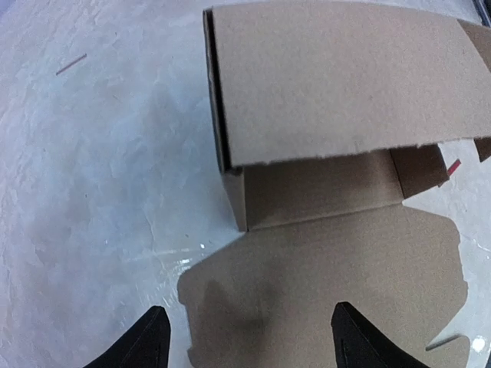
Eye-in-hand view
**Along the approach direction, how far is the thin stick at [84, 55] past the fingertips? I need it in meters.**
0.171m

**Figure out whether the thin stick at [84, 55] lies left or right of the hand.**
Left

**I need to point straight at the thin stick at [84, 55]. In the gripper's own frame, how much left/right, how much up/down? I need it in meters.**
0.150m left; 0.106m up

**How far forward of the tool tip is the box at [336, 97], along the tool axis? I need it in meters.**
0.007m

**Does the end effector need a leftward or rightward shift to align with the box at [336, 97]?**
Right

